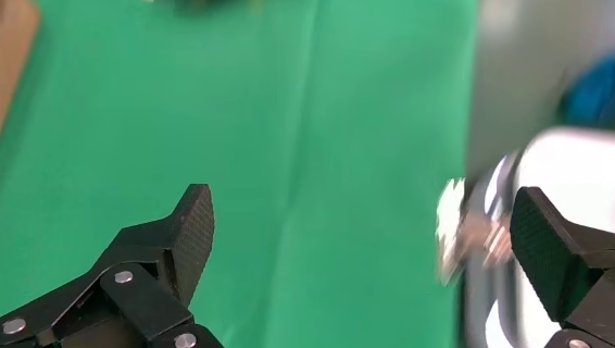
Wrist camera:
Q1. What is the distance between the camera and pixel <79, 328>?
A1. Pixel <79, 328> sits about 10.0 cm away.

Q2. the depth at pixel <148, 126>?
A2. Depth: 43.6 cm.

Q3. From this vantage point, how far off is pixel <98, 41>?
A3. Looks like 46.2 cm.

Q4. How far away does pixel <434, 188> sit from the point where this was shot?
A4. The camera is 43.5 cm from pixel <434, 188>.

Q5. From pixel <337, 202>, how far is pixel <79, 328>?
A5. 33.2 cm

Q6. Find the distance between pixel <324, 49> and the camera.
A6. Approximately 47.5 cm.

